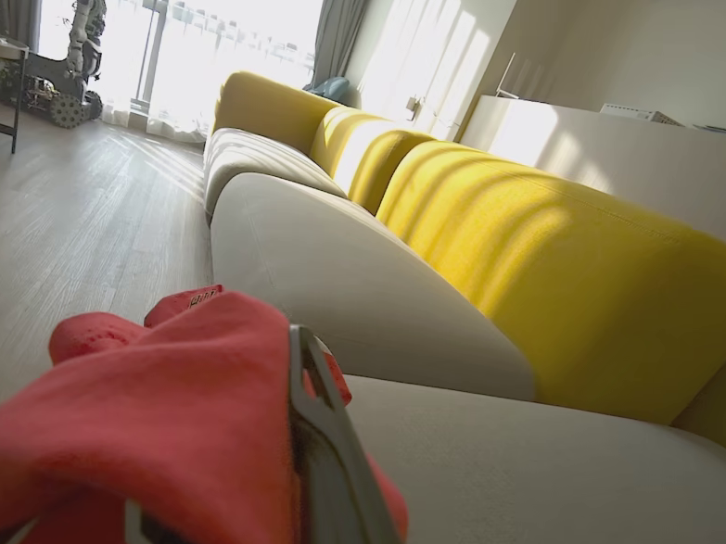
Query: Along the viewing direction, how far away is pixel (423, 55)? (in metres)
Result: Somewhere near 2.62 m.
Query: Along the viewing direction, how far away is pixel (502, 73)? (in metres)
Result: Somewhere near 2.10 m.
Query: Along the viewing direction, how far away is pixel (225, 120)? (in metres)
Result: Somewhere near 2.80 m.
Query: Along the viewing direction, how far away is pixel (406, 234)? (in metres)
Result: Somewhere near 1.60 m.
Query: Along the viewing direction, how far away is pixel (444, 284)? (in metres)
Result: Somewhere near 1.16 m.
Query: Along the viewing direction, how far away is pixel (103, 11)? (in metres)
Result: Somewhere near 2.72 m.
Query: what is distance between pixel (444, 284) and pixel (225, 120)
(in metres)
Result: Looks like 2.18 m.
Query: How far does pixel (385, 400) lie from the point of view of this shot? (in metres)
Result: That's 0.59 m.
